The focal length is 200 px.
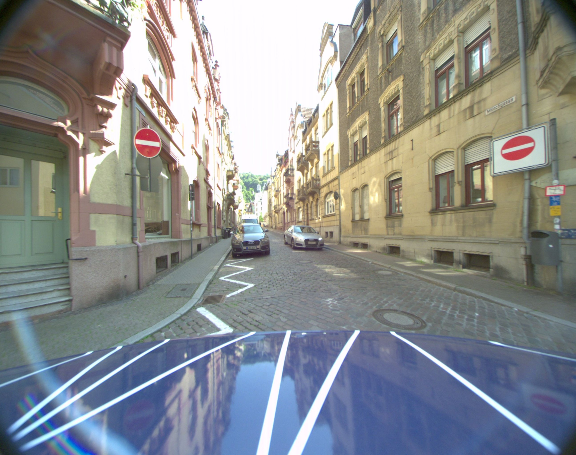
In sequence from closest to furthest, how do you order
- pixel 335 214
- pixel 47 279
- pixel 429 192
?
pixel 47 279
pixel 429 192
pixel 335 214

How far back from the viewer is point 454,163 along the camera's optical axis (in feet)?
21.3

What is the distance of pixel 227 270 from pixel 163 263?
211 centimetres

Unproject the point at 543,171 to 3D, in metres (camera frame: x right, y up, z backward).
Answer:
(5.30, 1.21, -4.22)

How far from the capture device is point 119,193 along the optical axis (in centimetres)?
438

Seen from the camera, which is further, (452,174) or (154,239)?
(154,239)

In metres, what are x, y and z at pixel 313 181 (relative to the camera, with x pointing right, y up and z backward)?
(2.18, 4.34, -18.07)

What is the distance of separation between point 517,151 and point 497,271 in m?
2.87

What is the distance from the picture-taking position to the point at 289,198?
28.2 metres

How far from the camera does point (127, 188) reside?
14.9 feet

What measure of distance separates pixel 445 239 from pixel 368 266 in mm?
2656

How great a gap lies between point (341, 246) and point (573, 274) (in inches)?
389

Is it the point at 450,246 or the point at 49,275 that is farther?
the point at 450,246

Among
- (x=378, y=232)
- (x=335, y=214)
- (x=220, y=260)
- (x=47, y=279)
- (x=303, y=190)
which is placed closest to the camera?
(x=47, y=279)

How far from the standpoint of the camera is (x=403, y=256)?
835 cm

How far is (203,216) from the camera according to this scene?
12.3 meters

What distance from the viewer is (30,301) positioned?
3.44 metres

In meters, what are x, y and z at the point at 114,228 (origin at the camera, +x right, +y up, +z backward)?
(-3.61, 0.03, -4.18)

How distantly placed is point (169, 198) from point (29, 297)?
5.06 metres

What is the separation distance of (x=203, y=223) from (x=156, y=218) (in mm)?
3632

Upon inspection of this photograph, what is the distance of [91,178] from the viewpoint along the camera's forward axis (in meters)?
3.85

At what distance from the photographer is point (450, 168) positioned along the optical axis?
6545 mm

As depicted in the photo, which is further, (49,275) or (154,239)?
(154,239)
